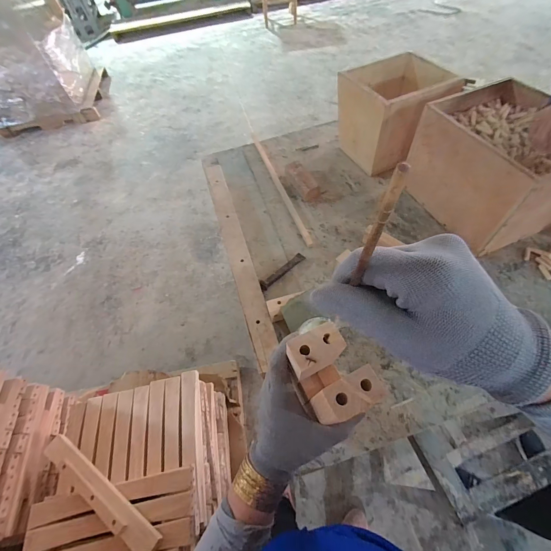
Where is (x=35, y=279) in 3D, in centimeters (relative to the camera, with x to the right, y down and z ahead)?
(-156.4, 2.3, 188.0)

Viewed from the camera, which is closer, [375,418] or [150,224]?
[375,418]

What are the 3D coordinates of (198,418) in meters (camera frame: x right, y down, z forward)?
(-0.234, 0.439, 0.884)

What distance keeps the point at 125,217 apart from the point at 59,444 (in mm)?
1773

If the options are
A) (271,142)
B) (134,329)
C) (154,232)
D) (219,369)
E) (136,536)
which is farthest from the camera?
(154,232)

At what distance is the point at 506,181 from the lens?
571 millimetres

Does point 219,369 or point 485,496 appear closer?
point 485,496

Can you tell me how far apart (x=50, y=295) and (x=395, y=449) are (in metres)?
2.055

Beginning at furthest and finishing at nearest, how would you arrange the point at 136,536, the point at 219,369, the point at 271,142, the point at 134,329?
the point at 134,329 → the point at 219,369 → the point at 271,142 → the point at 136,536

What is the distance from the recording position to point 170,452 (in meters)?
0.808

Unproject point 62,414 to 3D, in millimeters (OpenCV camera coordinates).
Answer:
(-746, 487, 1010)

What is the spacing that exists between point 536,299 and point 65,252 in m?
2.454

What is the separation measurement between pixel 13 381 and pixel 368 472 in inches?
50.58

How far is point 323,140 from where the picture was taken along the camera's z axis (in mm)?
1080

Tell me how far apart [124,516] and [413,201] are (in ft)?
3.508

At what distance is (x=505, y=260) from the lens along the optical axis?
731 mm

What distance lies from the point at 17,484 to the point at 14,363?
3.348 ft

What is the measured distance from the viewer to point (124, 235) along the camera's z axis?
202.4 centimetres

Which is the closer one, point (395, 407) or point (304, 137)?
point (395, 407)

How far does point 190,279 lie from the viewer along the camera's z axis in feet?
5.732

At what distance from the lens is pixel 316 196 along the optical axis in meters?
0.896

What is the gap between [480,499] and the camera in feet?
1.669

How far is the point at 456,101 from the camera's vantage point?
748 mm
